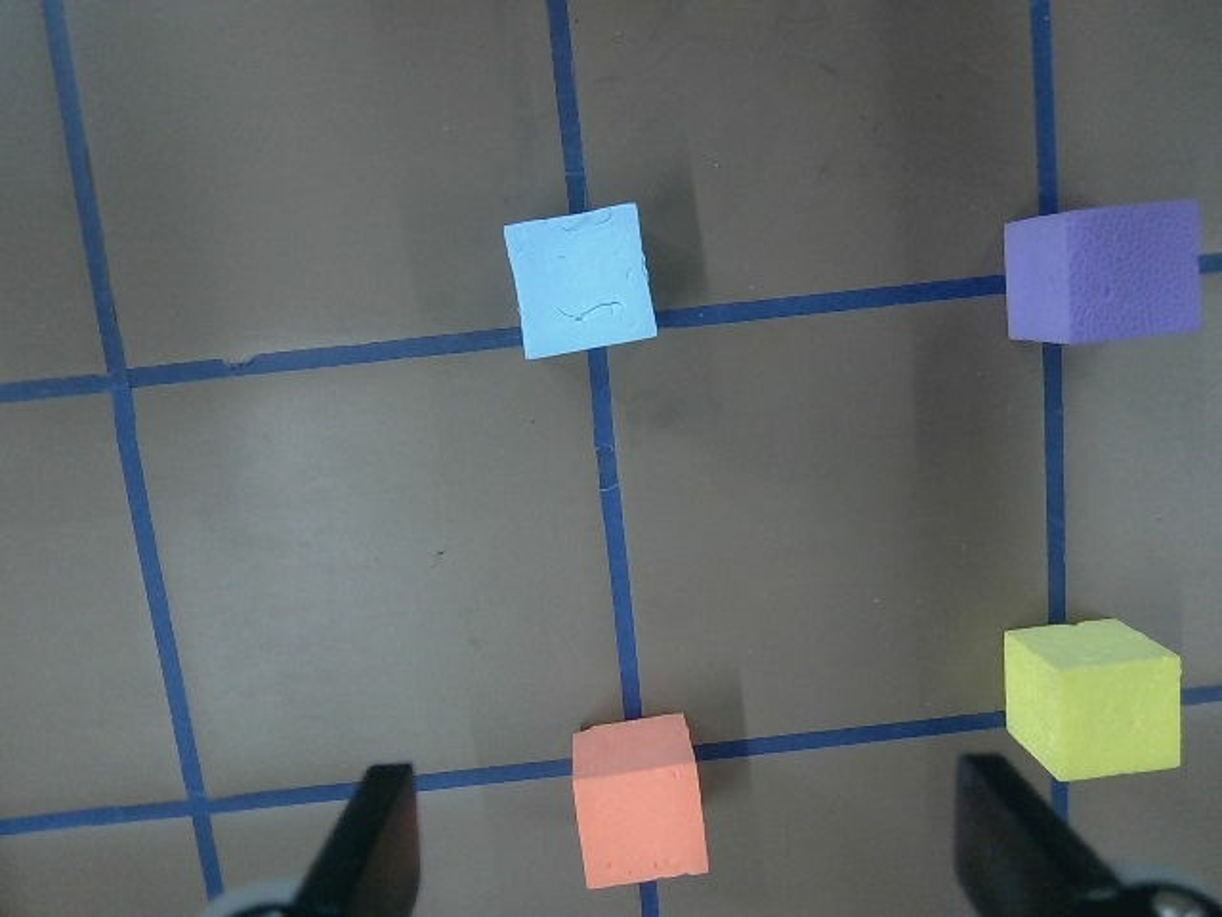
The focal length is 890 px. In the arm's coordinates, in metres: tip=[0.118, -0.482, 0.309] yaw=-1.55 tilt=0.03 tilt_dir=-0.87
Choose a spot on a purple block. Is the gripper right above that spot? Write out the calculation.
Purple block: pixel (1102, 276)
Spot straight below the gripper: (627, 512)
Error right in the picture: about 0.211 m
Error up in the picture: about 0.112 m
Picture right, in the arm's axes = (cos(yaw), sin(yaw)) = (cos(-1.55), sin(-1.55)) = (0.021, -1.000)
Picture up, in the arm's axes = (-sin(yaw), cos(yaw)) = (1.000, 0.021)
Move = error right * picture right + error up * picture up = 0.211 * (0.021, -1.000) + 0.112 * (1.000, 0.021) = (0.116, -0.209) m
New position = tip + move = (0.118, -0.482) + (0.116, -0.209) = (0.234, -0.691) m
Distance to move = sqrt(0.116^2 + (-0.209)^2) = 0.239 m
Lined up (within 0.02 m)? 0.239 >= 0.02, so no
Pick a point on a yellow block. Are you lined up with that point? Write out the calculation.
Yellow block: pixel (1091, 700)
Spot straight below the gripper: (627, 512)
Error right in the picture: about 0.222 m
Error up in the picture: about -0.090 m
Picture right, in the arm's axes = (cos(yaw), sin(yaw)) = (cos(-1.55), sin(-1.55)) = (0.021, -1.000)
Picture up, in the arm's axes = (-sin(yaw), cos(yaw)) = (1.000, 0.021)
Move = error right * picture right + error up * picture up = 0.222 * (0.021, -1.000) + (-0.090) * (1.000, 0.021) = (-0.085, -0.224) m
New position = tip + move = (0.118, -0.482) + (-0.085, -0.224) = (0.033, -0.706) m
Distance to move = sqrt((-0.085)^2 + (-0.224)^2) = 0.240 m
Lined up (within 0.02 m)? 0.240 >= 0.02, so no
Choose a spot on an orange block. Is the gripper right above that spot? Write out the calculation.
Orange block: pixel (636, 799)
Spot straight below the gripper: (627, 512)
Error right in the picture: about 0.000 m
Error up in the picture: about -0.133 m
Picture right, in the arm's axes = (cos(yaw), sin(yaw)) = (cos(-1.55), sin(-1.55)) = (0.021, -1.000)
Picture up, in the arm's axes = (-sin(yaw), cos(yaw)) = (1.000, 0.021)
Move = error right * picture right + error up * picture up = 0.000 * (0.021, -1.000) + (-0.133) * (1.000, 0.021) = (-0.133, -0.003) m
New position = tip + move = (0.118, -0.482) + (-0.133, -0.003) = (-0.015, -0.485) m
Distance to move = sqrt((-0.133)^2 + (-0.003)^2) = 0.133 m
Lined up (within 0.02 m)? 0.133 >= 0.02, so no
